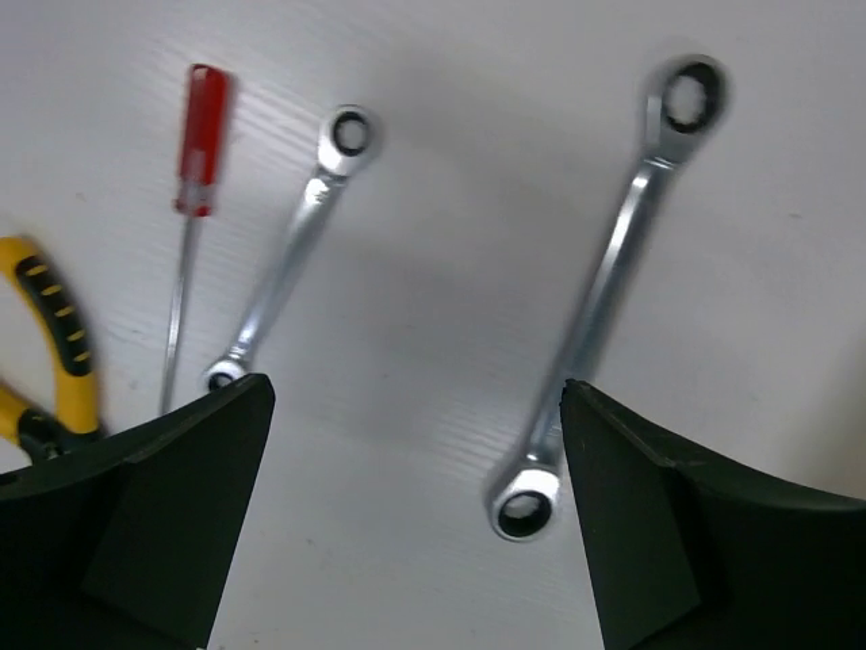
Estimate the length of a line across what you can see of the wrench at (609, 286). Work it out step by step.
Real span ~ 23.1 cm
Endpoints: (508, 539), (703, 55)
Apparent span = sqrt((703 - 508)**2 + (539 - 55)**2) = 522 px
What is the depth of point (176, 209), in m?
0.203
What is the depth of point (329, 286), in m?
0.226
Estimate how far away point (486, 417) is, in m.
0.254
